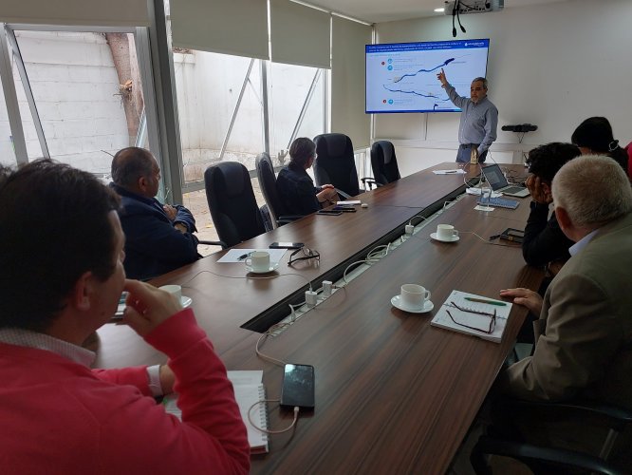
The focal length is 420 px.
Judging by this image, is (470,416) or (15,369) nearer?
(15,369)

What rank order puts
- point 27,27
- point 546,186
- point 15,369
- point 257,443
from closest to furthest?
point 15,369
point 257,443
point 546,186
point 27,27

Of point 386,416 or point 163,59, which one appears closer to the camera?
point 386,416

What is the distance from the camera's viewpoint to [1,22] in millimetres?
2832

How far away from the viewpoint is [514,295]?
163 cm

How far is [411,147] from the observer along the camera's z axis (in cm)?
700

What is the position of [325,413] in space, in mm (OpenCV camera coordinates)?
(24, 422, 1016)

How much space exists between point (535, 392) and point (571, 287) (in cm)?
33

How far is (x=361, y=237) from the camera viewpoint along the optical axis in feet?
7.84

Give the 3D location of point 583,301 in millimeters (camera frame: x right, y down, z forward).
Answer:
(713, 171, 1129)

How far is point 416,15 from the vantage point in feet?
20.6

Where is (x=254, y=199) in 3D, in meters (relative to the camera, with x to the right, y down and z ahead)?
(-0.43, -0.26, 2.94)

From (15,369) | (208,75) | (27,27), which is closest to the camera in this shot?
(15,369)

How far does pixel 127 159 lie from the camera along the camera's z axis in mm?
1988

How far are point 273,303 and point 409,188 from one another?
8.19 ft

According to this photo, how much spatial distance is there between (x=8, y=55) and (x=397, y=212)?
2966 millimetres

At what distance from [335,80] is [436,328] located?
5.52 meters

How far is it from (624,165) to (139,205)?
10.8 ft

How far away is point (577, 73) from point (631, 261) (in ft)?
18.5

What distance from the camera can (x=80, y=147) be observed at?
355 centimetres

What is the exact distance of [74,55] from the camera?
338cm

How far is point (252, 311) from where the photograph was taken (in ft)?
5.04

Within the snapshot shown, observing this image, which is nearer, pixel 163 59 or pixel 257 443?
pixel 257 443
